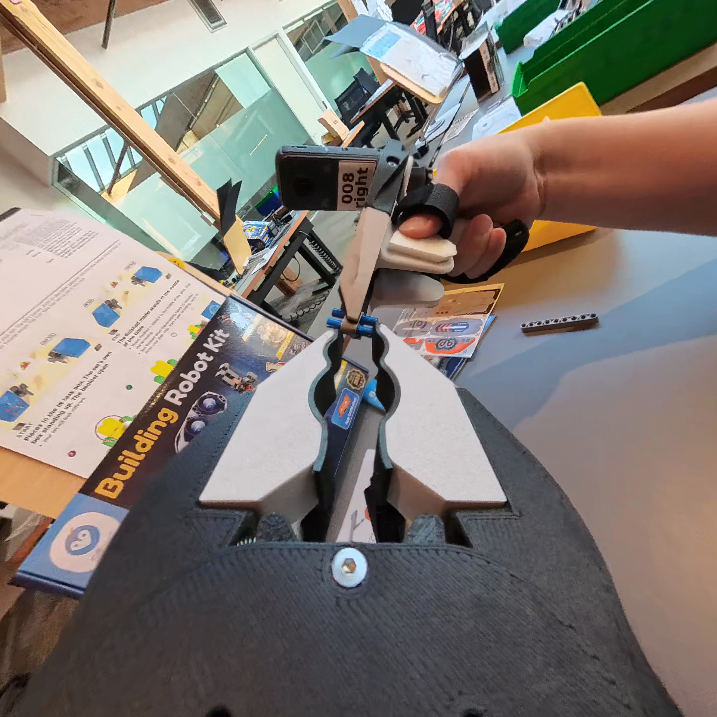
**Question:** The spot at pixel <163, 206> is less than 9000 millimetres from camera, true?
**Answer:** Yes

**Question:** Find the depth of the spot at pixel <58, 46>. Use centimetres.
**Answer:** 213.1 centimetres

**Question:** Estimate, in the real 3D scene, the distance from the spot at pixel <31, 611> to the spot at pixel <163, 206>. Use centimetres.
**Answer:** 422.1 centimetres

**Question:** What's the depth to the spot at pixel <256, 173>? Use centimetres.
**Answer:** 480.8 centimetres

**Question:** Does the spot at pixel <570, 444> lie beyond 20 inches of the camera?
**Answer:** No

